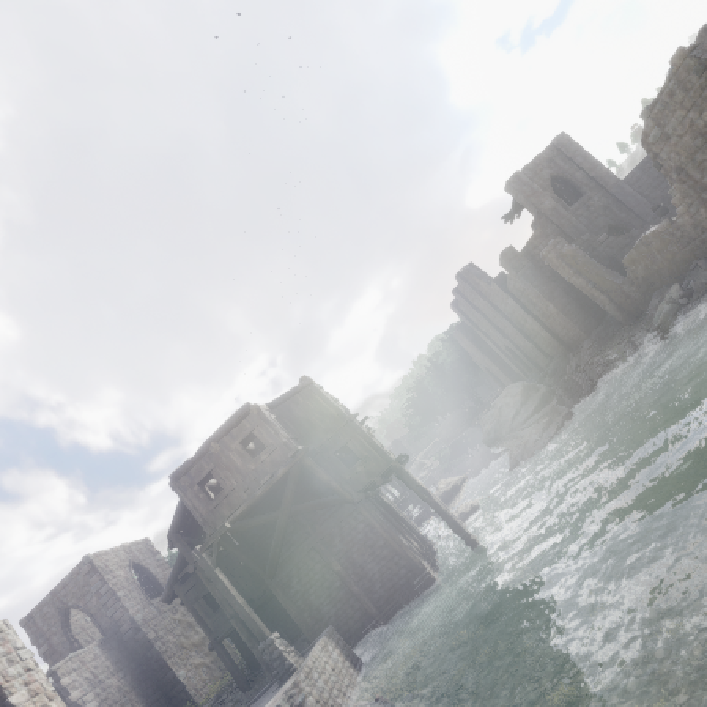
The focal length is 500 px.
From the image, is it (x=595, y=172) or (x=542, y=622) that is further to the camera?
(x=595, y=172)

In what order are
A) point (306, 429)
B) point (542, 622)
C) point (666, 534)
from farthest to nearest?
point (306, 429), point (542, 622), point (666, 534)

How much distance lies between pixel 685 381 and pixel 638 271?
1374cm

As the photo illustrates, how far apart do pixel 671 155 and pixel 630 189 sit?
18.8 m

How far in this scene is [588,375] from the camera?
110ft

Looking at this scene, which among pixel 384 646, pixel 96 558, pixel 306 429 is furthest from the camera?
pixel 96 558

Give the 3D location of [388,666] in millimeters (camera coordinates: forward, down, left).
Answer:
(13855, 9072, -1010)

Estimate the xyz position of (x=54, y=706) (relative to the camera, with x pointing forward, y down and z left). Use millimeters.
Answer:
(13001, 9442, 7966)

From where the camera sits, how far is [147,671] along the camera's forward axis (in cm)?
2779

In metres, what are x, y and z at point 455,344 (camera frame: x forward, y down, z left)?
(72.12, -1.08, -14.78)

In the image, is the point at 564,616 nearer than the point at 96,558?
Yes

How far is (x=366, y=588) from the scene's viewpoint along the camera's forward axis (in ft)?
65.8

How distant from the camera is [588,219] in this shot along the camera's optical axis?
38.6 meters

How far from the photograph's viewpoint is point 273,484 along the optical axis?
19.6 meters

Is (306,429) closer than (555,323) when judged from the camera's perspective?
Yes

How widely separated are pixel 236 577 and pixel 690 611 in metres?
21.2

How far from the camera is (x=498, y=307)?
4790 centimetres

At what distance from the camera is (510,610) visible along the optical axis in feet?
36.3

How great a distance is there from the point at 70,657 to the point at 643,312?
122 feet

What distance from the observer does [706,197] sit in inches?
852

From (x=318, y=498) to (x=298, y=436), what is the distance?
9.24 ft

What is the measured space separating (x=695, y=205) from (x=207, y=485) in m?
25.2

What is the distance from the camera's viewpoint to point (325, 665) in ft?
45.2
